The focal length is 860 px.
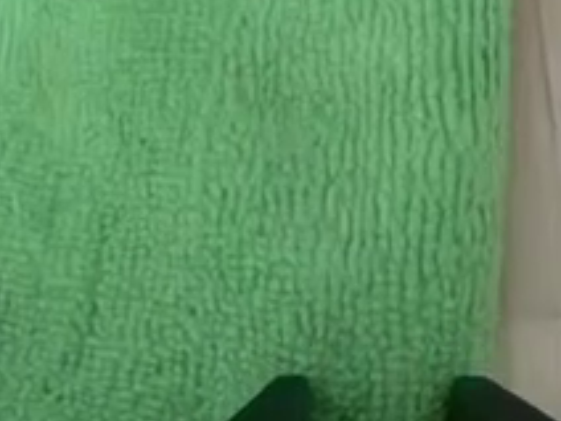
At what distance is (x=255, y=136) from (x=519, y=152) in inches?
1.56

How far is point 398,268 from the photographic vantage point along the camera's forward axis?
12.0cm

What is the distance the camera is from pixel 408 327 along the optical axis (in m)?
0.12

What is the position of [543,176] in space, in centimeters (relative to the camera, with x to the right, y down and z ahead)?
(3.8, -0.5, 12.4)

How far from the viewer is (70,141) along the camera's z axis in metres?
0.14

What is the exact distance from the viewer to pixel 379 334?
0.12 metres

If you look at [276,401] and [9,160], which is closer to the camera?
[276,401]

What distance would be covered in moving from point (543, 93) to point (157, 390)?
7.2cm

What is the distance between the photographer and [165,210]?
13.2 centimetres

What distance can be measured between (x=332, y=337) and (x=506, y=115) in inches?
1.63

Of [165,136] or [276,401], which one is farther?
[165,136]

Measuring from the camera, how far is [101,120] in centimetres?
14.0

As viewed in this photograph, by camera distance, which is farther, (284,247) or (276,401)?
(284,247)

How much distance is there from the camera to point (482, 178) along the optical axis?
0.12m

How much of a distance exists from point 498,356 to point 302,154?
0.04m

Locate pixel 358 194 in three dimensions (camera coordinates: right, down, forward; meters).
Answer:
(0.011, -0.002, 0.125)

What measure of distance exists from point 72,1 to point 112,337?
5.9 cm

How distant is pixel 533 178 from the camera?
0.12 metres

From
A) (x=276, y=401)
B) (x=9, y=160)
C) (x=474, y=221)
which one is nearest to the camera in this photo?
(x=276, y=401)

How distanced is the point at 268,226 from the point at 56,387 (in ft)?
0.13

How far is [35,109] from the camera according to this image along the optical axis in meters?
0.14

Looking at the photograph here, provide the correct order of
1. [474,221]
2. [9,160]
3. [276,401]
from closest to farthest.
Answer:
[276,401] → [474,221] → [9,160]

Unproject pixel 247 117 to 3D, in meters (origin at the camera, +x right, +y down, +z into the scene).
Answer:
(-0.005, -0.014, 0.134)
